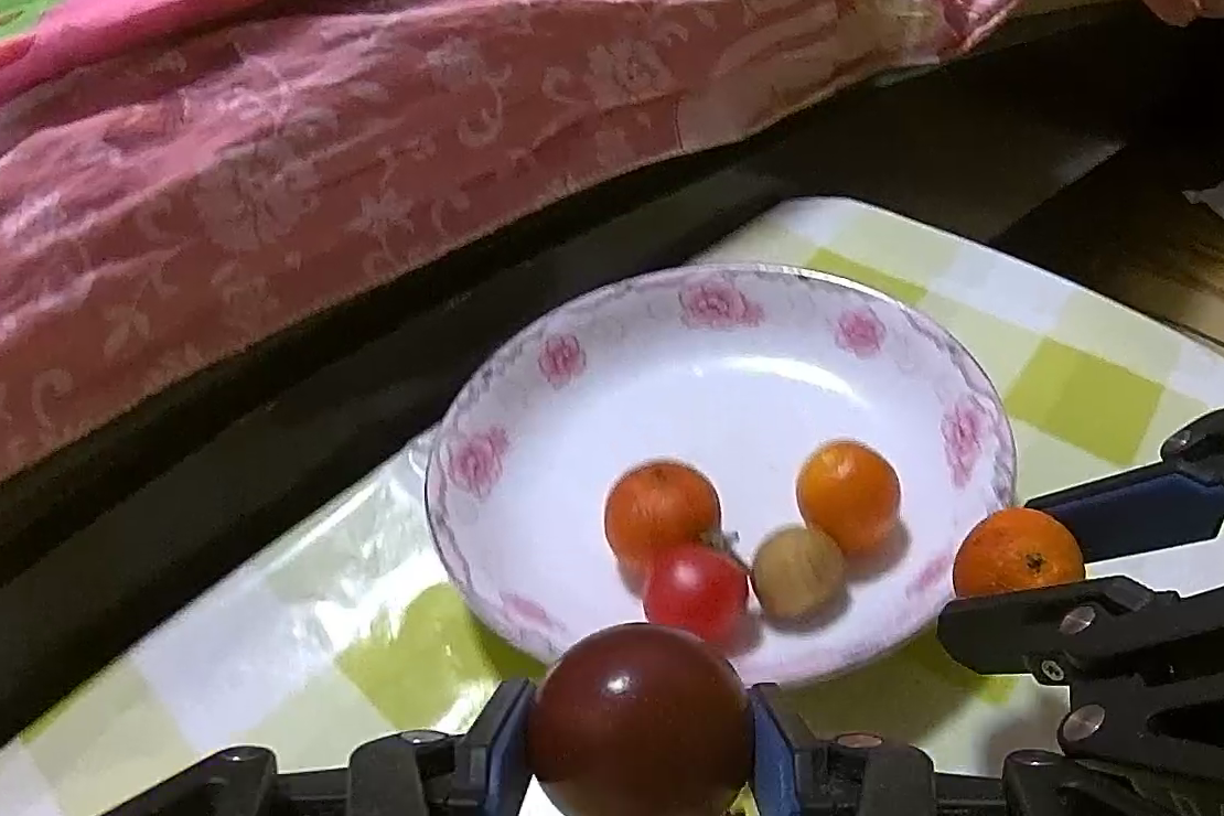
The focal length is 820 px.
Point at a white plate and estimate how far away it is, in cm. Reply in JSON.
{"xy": [729, 372], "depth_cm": 31.0}
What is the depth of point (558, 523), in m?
0.27
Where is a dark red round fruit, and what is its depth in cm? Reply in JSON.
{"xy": [636, 740], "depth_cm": 12.5}
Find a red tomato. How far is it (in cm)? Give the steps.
Location: (698, 590)
Edges: (648, 574), (746, 606)
Span in the image = √((746 − 648)² + (606 − 574)²) = 103 px
Actual span ≈ 2.8 cm
Depth = focal length × actual span ÷ span in the image = 820 × 2.8 ÷ 103 = 22.3 cm
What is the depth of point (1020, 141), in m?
0.57
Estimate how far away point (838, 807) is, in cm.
10.0
